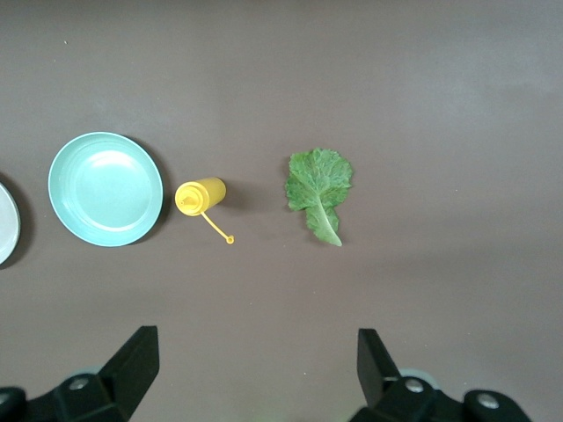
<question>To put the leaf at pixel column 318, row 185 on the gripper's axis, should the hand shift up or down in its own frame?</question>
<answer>Up.</answer>
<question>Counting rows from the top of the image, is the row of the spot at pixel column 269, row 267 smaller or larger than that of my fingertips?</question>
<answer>Smaller.</answer>
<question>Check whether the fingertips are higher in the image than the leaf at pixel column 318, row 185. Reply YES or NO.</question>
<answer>NO.</answer>
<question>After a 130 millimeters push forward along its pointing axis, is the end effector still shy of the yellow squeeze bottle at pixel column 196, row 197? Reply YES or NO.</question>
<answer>YES.</answer>
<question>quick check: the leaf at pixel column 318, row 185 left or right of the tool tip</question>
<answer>Right.</answer>
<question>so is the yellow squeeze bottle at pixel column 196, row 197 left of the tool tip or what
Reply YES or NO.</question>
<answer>YES.</answer>
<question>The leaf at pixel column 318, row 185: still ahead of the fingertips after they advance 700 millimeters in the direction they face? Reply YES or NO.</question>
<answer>NO.</answer>
